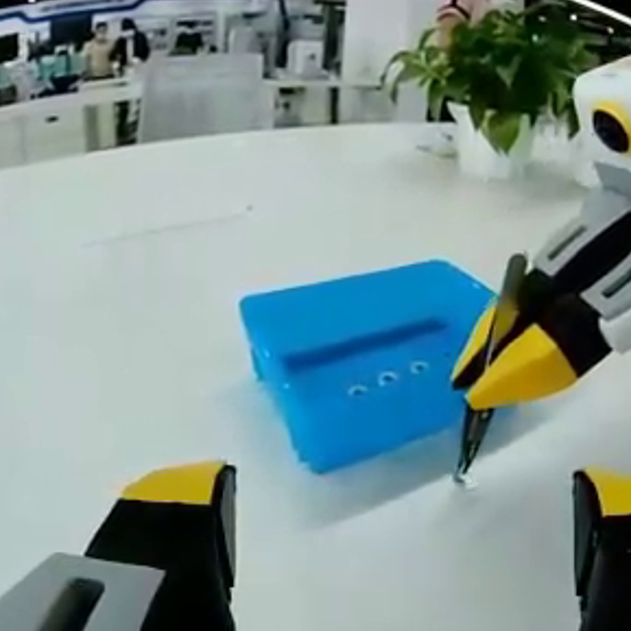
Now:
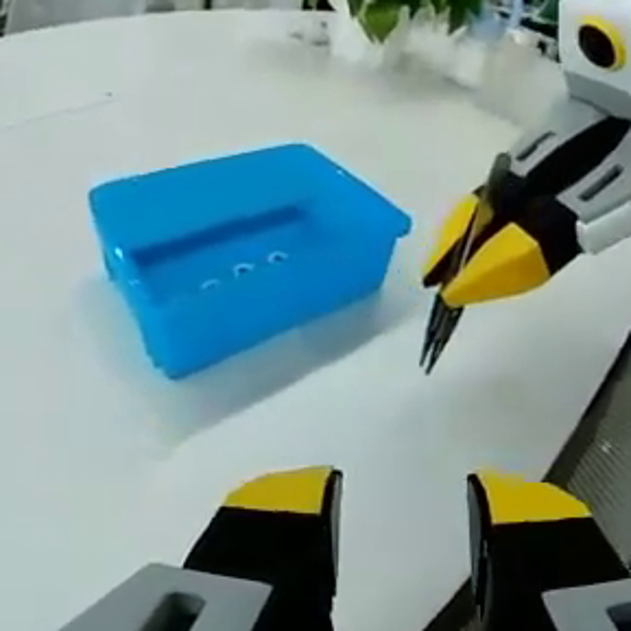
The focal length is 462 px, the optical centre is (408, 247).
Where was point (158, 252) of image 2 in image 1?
[307, 358]
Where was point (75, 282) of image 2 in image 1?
[223, 382]
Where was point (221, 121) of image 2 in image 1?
[359, 236]
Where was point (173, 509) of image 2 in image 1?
[307, 589]
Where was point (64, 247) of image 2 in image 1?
[211, 349]
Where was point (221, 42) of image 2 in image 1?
[351, 158]
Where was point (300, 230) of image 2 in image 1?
[440, 341]
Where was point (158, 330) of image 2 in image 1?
[308, 430]
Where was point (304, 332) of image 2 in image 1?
[445, 437]
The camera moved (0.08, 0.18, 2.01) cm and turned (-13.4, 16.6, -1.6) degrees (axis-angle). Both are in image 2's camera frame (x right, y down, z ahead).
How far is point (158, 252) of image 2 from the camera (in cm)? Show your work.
Same point in image 1: (307, 358)
Lens distortion: too large to triangulate
Depth by eye: about 27.2 cm
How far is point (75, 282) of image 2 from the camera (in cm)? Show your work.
Same point in image 1: (223, 382)
Lens distortion: too large to triangulate
Depth by eye: about 23.4 cm
